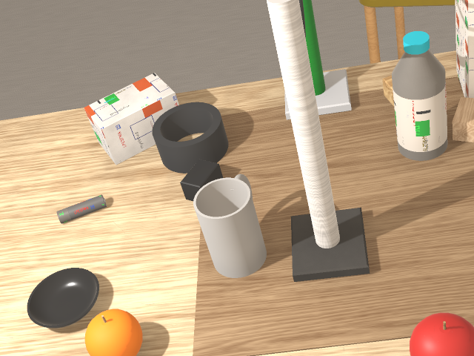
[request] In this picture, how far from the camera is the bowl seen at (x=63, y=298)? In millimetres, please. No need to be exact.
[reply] 917 mm
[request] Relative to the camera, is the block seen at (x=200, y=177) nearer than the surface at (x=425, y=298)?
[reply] no
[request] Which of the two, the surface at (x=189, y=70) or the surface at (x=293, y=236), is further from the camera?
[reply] the surface at (x=189, y=70)
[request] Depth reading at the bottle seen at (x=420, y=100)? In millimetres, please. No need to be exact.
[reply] 903 mm
